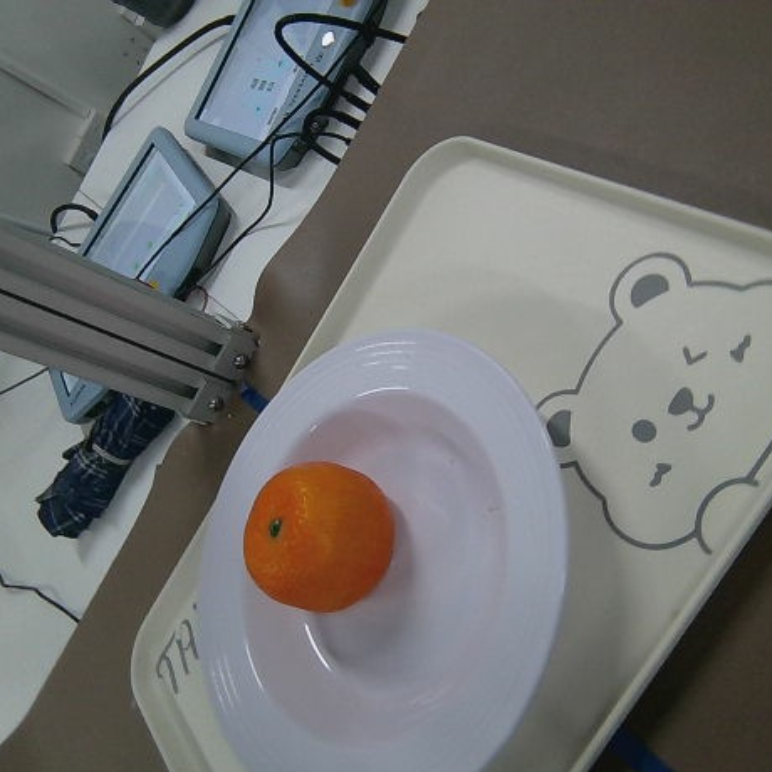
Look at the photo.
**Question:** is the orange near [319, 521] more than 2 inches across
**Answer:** yes

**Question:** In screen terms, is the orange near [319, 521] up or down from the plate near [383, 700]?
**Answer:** up

